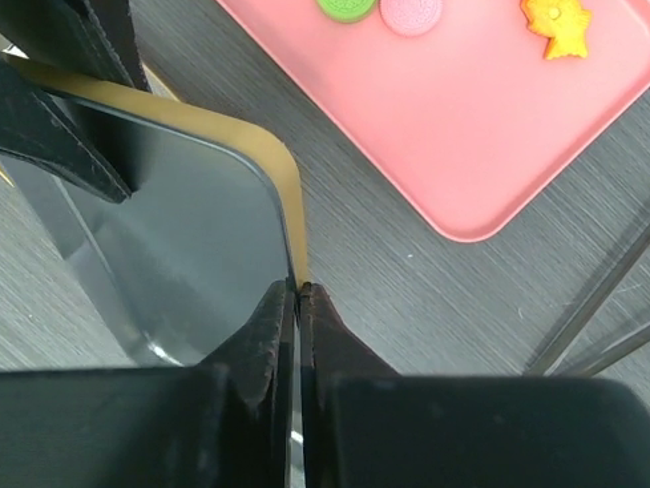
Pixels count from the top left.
The spot at column 294, row 109 has a depth from the camera of 37.5cm.
The camera is separated from the spot at column 27, row 315 by 38.4cm.
From where the picture was taken, the spot at column 529, row 91 is about 37.8cm away.
Out of the spot at column 403, row 295 and the spot at column 366, row 368, the one further from the camera is the spot at column 403, row 295.
Seen from the camera, the spot at column 625, row 322 lies at a depth of 40.5cm.
As the crow flies, the spot at column 545, row 271 to the spot at column 529, row 91 is 13.5cm.
